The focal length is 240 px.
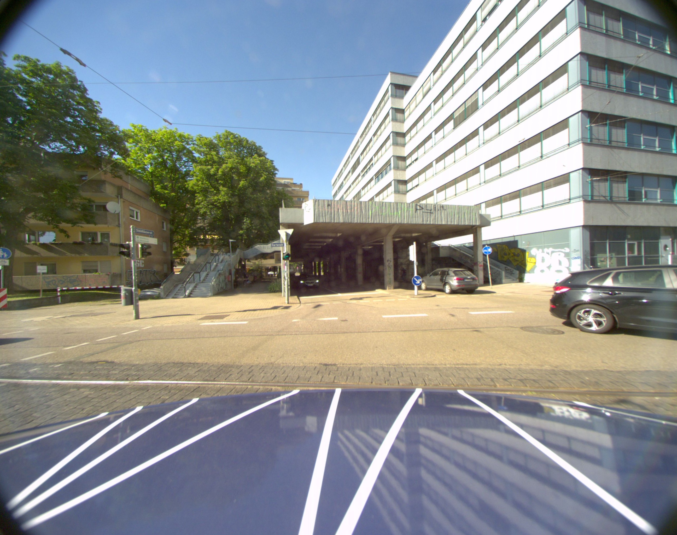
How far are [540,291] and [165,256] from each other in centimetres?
3711

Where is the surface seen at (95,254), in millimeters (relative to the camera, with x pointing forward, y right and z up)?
(20789, -21325, 1407)

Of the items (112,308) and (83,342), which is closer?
(83,342)

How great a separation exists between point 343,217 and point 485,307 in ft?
32.0

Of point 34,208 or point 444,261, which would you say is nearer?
point 34,208

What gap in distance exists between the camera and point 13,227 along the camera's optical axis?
57.1 feet

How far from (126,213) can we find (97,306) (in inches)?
516

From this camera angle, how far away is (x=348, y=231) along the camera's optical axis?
18.2 meters

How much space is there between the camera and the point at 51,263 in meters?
21.3

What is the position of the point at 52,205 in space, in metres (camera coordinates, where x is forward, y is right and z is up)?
(16.91, -20.42, 4.61)

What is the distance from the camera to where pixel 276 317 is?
31.2 ft

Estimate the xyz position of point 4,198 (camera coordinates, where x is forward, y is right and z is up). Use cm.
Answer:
(1476, -2081, 445)

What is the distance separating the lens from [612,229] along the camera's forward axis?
1649cm

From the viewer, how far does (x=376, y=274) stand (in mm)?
42007

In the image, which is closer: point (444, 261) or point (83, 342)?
point (83, 342)

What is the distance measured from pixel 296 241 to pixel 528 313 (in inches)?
814

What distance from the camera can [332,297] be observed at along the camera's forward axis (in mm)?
15561

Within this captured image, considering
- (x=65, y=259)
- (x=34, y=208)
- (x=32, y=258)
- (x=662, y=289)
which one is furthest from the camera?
(x=65, y=259)

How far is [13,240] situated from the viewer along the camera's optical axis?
1766 cm

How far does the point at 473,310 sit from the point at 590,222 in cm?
1403

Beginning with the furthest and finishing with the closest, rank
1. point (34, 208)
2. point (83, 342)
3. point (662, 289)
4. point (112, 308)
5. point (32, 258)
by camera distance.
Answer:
point (32, 258), point (34, 208), point (112, 308), point (83, 342), point (662, 289)

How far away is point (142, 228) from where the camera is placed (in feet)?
84.3

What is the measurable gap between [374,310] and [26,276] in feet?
102
